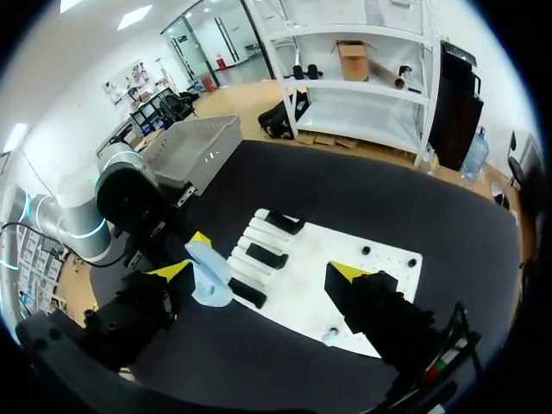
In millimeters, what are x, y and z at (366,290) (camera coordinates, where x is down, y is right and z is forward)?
(37, 42, 62)

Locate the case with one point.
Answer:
(208, 272)

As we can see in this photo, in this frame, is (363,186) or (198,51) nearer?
(363,186)

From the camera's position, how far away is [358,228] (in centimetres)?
26.0

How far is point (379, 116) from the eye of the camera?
1271 millimetres

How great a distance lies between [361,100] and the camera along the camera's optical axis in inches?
53.51

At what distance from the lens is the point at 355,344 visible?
160mm

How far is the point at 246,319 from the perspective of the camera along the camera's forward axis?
228 mm

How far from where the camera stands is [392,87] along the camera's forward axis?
78.2 centimetres

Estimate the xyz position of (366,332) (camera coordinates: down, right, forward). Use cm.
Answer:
(5.7, 4.4, 5.4)

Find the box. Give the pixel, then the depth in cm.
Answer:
[197,147], 57.3 cm

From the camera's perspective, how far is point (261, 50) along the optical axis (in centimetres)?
250.7

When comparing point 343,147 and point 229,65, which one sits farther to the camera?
point 229,65

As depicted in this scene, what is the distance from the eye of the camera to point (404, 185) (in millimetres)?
270

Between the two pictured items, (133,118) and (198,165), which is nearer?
(198,165)

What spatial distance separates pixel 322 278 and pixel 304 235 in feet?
0.241

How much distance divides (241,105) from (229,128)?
2.416m

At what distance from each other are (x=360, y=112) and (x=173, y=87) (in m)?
3.888

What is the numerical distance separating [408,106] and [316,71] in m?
0.921
